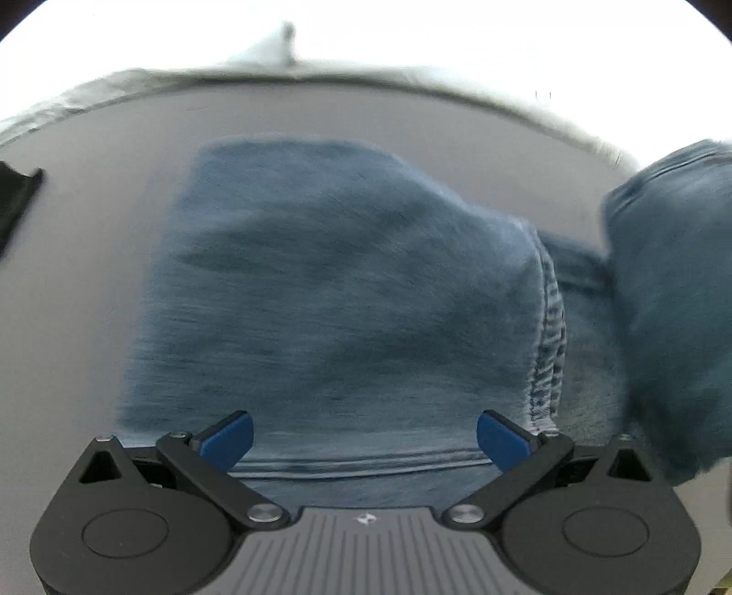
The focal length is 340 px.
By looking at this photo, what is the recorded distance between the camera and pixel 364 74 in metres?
0.325

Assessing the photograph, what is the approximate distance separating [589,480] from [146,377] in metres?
0.211

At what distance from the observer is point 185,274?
194mm

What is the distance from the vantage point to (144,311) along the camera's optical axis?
18.5 cm

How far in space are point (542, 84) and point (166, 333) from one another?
532 mm

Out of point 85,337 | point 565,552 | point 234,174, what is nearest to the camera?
point 565,552

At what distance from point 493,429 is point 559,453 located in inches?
1.60

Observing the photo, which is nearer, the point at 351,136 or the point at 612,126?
the point at 351,136

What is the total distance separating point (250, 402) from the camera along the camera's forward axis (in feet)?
0.590

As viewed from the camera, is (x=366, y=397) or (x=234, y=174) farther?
(x=234, y=174)

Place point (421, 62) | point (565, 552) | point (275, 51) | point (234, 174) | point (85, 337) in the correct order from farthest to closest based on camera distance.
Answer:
point (421, 62)
point (275, 51)
point (234, 174)
point (85, 337)
point (565, 552)

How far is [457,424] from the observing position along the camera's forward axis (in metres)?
0.200

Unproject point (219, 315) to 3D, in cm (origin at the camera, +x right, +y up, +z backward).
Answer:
(-8.7, 1.0, -18.9)

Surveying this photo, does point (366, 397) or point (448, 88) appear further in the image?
point (448, 88)

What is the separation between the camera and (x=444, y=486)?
0.184 m

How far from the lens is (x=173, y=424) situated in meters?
0.166

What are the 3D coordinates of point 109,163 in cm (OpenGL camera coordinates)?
(-23.9, 15.6, -22.1)

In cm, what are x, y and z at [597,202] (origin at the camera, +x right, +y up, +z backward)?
(29.3, 16.6, -34.6)

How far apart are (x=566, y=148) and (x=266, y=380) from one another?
49.8 cm

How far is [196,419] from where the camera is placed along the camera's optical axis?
17.1 cm

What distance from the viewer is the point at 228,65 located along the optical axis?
0.279m

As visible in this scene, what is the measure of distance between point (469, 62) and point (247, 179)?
1.065 ft

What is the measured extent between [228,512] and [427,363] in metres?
0.163
